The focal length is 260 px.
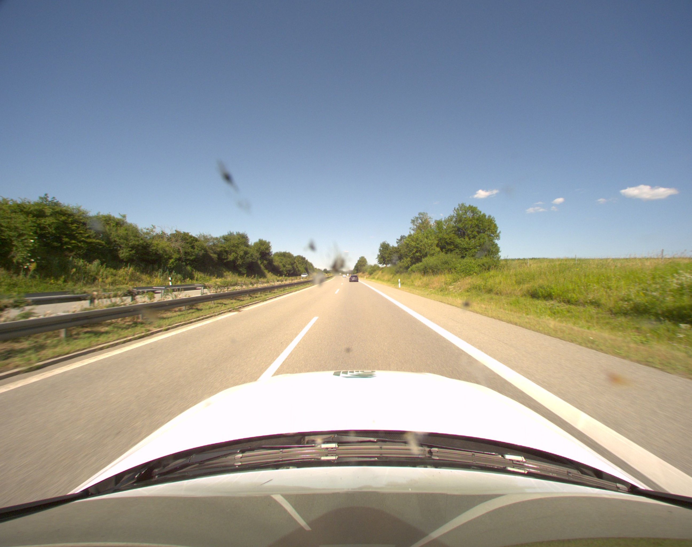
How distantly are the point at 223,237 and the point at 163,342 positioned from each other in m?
52.7

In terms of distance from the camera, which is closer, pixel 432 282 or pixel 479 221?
pixel 432 282

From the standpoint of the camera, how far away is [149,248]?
100 feet

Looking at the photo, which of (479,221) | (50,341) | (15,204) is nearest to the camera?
(50,341)

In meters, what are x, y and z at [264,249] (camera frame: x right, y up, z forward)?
(-25.63, 6.48, 76.89)

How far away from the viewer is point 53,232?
21.9 metres

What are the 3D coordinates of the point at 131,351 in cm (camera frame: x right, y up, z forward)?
(-462, -165, 546)

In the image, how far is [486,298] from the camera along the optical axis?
16059 mm

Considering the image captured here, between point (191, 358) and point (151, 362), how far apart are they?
2.05ft

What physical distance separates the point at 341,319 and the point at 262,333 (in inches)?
108

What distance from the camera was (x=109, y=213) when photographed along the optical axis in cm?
2949

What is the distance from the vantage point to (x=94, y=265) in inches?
941

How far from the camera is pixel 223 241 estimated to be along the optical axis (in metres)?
53.6

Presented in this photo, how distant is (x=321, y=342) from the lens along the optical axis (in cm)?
583

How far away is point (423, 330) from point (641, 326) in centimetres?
665

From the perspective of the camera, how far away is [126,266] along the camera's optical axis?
2871 cm

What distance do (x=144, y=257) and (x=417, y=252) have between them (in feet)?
132

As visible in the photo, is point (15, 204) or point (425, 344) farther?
point (15, 204)

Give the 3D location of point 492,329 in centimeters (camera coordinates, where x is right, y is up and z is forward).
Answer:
(368, -147, 674)

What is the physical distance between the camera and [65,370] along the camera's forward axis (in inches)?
172

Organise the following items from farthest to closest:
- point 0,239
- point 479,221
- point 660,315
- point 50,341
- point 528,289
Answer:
point 479,221 → point 0,239 → point 528,289 → point 660,315 → point 50,341

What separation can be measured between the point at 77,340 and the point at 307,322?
205 inches

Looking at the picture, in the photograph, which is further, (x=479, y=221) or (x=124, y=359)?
(x=479, y=221)
